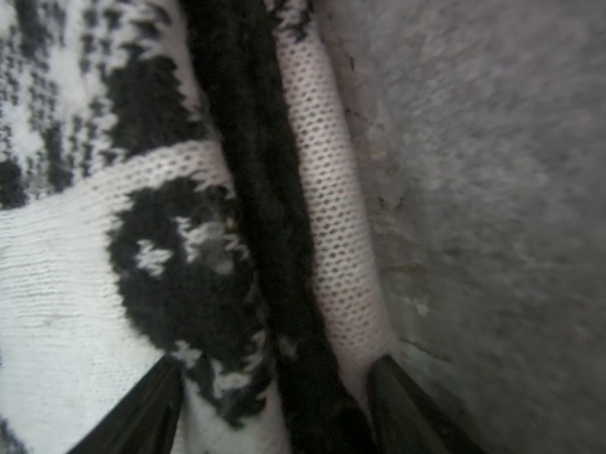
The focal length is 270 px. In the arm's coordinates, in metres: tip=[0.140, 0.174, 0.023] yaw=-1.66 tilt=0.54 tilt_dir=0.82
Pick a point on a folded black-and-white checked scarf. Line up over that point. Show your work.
Folded black-and-white checked scarf: pixel (52, 309)
Where the gripper would land: (283, 368)
Offset right in the image ≈ -0.104 m
Offset up in the image ≈ 0.006 m
Image right, in the arm's axes = (cos(yaw), sin(yaw)) = (cos(-1.66), sin(-1.66)) = (-0.089, -0.996)
Image up, in the arm's axes = (-sin(yaw), cos(yaw)) = (0.996, -0.089)
Move = offset right × image right + offset up × image up = -0.104 × (-0.089, -0.996) + 0.006 × (0.996, -0.089) = (0.015, 0.103) m
Goal = tip + move = (0.140, 0.174) + (0.015, 0.103) = (0.155, 0.277) m
Distance to move = √(0.015² + 0.103²) = 0.104 m
Lined up before the move (within 0.02 m)? 0.104 ≥ 0.02, so no
